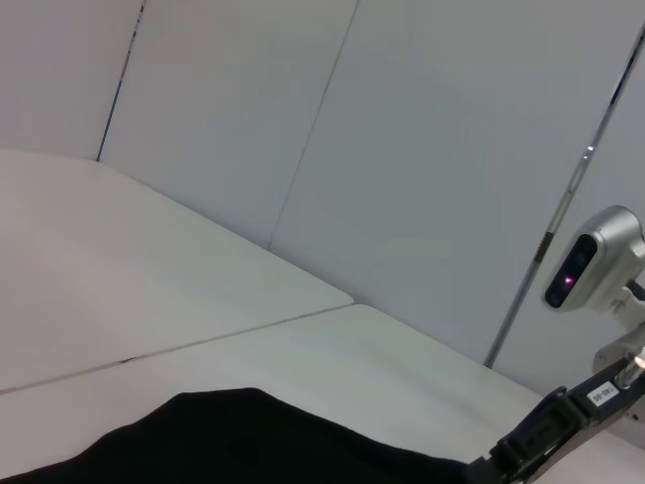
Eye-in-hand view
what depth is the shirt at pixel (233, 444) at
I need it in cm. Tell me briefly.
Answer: About 42.6 cm.
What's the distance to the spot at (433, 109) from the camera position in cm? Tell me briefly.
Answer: 87.1 cm or so.
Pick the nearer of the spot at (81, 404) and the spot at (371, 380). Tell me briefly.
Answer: Pretty sure it's the spot at (81, 404).
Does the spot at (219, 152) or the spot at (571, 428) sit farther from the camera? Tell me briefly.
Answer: Farther: the spot at (219, 152)
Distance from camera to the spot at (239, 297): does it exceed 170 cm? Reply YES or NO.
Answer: NO
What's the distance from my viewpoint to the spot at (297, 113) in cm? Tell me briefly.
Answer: 96.2 cm.
